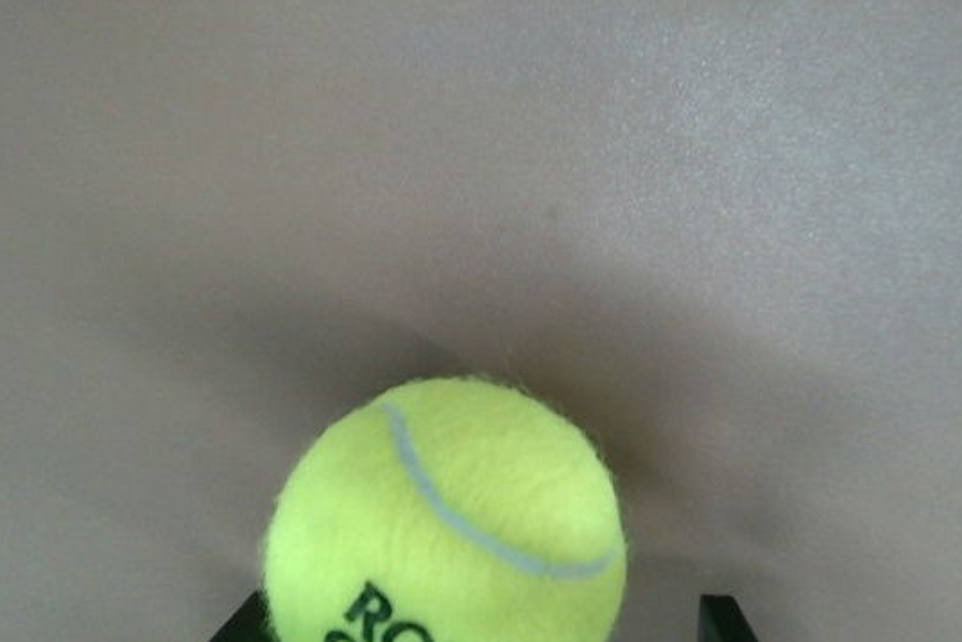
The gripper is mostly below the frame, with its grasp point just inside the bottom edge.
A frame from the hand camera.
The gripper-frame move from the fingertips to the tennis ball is 0.006 meters left, 0.037 meters up and 0.052 meters back.
